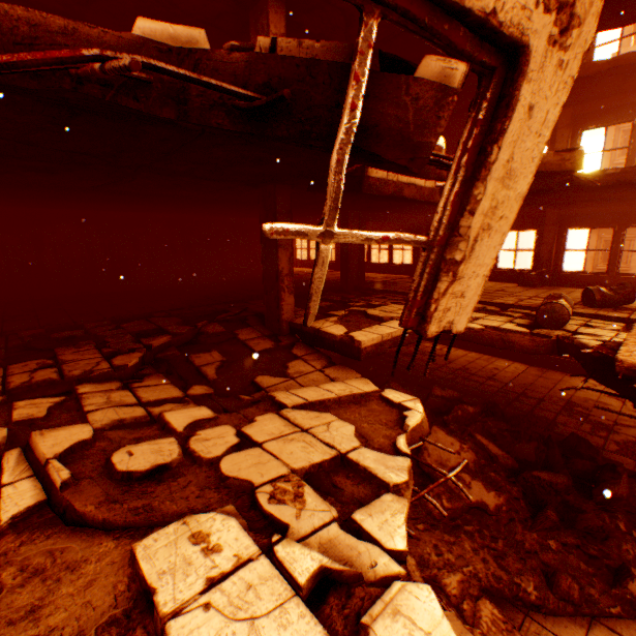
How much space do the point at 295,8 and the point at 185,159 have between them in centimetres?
400

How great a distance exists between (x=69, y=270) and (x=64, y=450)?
1029 cm

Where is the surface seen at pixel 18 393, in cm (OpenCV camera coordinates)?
(-360, 91, 402)

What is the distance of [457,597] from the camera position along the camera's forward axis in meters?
4.17

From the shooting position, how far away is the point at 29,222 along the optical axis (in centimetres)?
988

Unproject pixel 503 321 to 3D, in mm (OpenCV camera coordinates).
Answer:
(3940, 68, 6983)

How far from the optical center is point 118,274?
1158 centimetres

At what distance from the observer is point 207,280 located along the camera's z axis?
1369 centimetres

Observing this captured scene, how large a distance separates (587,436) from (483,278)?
8.63m

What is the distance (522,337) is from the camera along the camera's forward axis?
602 centimetres

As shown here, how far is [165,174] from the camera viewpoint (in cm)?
552

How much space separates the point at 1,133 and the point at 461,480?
24.4 feet

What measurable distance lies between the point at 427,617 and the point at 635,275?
42.0ft

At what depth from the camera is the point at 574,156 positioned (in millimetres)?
5200

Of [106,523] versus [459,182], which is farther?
[106,523]

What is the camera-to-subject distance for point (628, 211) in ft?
32.0

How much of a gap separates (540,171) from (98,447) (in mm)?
7033

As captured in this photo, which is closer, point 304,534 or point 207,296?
point 304,534

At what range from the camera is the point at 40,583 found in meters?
1.76

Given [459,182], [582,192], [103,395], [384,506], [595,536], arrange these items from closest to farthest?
[459,182] → [384,506] → [103,395] → [595,536] → [582,192]

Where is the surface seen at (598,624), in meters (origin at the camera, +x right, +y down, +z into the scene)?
(3.42, 3.73, 3.98)

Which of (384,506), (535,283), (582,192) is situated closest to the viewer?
(384,506)
